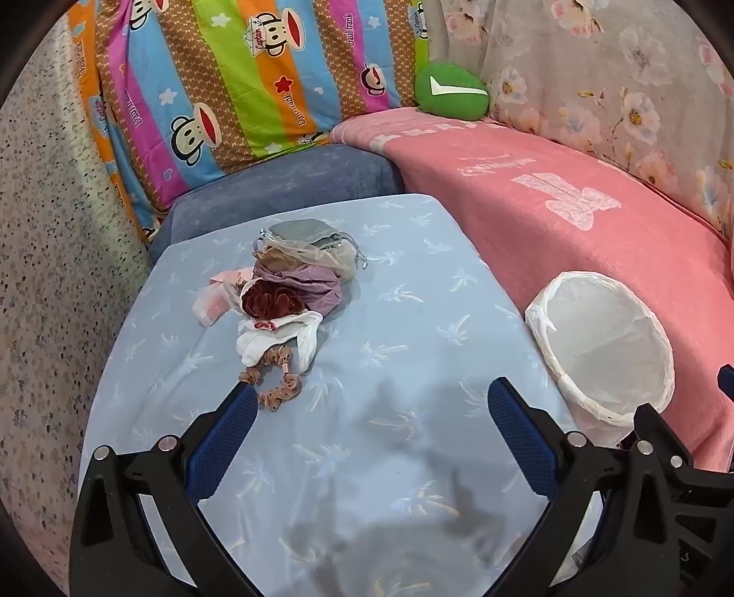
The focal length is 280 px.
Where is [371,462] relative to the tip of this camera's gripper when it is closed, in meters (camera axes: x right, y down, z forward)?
(-0.001, 0.115, 0.100)

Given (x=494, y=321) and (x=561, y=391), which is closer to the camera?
(x=561, y=391)

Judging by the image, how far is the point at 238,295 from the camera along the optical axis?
377 mm

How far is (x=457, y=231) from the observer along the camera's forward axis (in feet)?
1.56

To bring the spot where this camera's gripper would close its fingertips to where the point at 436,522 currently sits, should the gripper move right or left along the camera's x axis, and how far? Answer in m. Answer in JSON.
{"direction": "right", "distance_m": 0.054}

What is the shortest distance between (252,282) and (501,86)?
1.25 meters

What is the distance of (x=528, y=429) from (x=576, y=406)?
24.1 cm

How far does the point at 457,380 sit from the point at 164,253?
0.70 metres

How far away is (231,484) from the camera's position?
212 millimetres

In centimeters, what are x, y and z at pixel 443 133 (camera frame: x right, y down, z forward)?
(23.6, -55.9, 80.9)

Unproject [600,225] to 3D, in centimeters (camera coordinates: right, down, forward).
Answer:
(43.9, -14.4, 40.1)

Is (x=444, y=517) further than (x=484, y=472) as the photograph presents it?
No

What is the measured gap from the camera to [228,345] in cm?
33.9

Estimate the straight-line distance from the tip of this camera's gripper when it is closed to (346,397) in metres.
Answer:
0.17

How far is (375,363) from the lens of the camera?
1.003ft

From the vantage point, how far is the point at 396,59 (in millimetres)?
893

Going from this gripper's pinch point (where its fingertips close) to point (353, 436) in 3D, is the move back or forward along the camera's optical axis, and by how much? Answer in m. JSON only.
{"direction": "forward", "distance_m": 0.120}

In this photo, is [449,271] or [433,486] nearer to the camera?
[433,486]

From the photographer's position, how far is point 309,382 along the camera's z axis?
0.968ft

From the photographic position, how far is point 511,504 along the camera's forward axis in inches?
7.16

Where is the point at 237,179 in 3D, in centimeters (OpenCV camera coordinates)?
(-47.5, -42.2, 84.2)

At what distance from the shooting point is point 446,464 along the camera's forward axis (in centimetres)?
22.2

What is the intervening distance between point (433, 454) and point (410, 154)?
0.73 metres

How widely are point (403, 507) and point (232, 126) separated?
43.41 inches

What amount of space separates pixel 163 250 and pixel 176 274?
47.8 cm

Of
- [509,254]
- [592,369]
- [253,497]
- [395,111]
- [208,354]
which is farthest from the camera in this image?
[395,111]

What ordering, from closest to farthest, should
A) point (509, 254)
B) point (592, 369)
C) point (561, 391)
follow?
point (561, 391) < point (592, 369) < point (509, 254)
